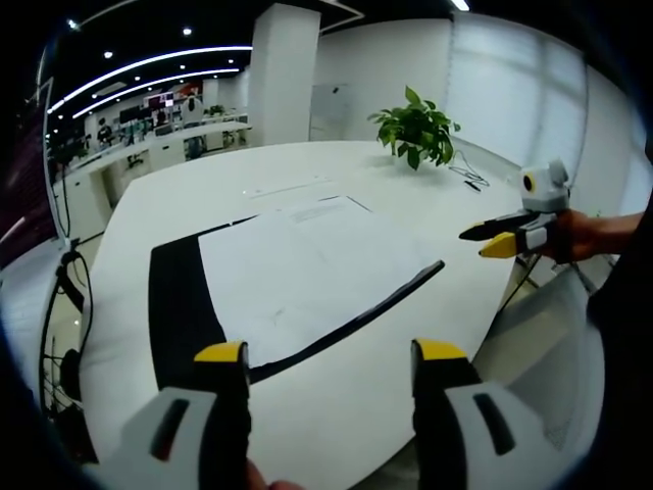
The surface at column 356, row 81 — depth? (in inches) 99.2 inches from the camera.
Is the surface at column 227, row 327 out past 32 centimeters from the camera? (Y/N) N
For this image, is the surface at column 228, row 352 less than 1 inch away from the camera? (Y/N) N
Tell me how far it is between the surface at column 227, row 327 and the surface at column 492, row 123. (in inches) About 104.6 inches, straight-line.
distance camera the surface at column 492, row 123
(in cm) 150.9 centimeters from the camera.
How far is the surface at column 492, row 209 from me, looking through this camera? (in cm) It's about 67.4 centimeters away.
